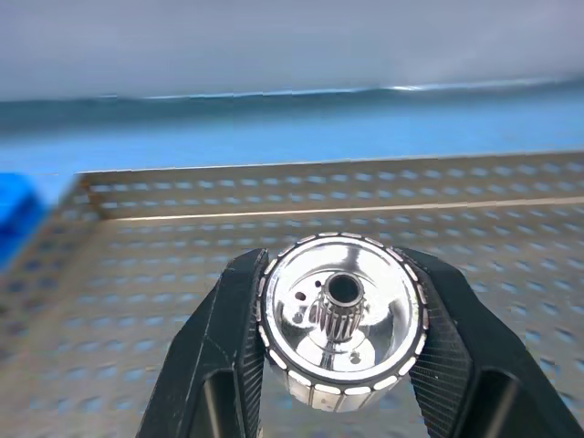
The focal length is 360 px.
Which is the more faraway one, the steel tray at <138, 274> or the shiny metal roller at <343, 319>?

steel tray

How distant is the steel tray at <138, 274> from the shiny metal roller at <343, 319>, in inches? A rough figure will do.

9

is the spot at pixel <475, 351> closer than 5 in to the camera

Yes

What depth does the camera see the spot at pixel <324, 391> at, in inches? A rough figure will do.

3

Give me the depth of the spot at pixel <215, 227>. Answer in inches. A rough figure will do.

12

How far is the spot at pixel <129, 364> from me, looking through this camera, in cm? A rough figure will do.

22

